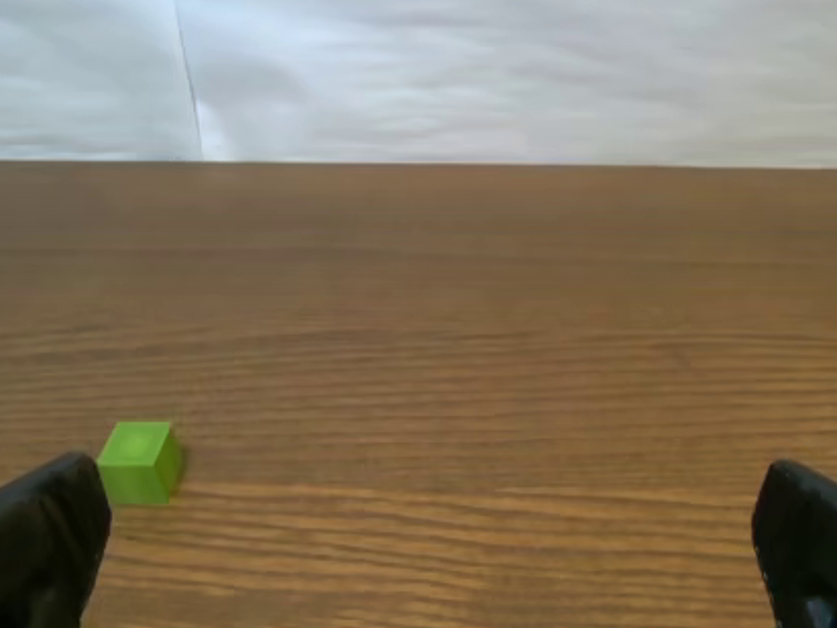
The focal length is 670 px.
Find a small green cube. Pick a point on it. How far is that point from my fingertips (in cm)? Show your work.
Where the fingertips would meet: pixel (428, 496), depth ≈ 9.9 cm
Small green cube: pixel (137, 459), depth ≈ 28.9 cm
Ahead = object depth − fingertip depth = 28.9 − 9.9 = 19.0 cm
Right of the fingertips ≈ -12.6 cm
Down from the fingertips ≈ 4.3 cm
Total distance = √(ahead² + right² + down²) = √(19.0² + (-12.6)² + 4.3²) = 23.2 cm
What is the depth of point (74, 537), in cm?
9.1
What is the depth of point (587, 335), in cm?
41.0
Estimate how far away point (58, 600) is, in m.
0.089
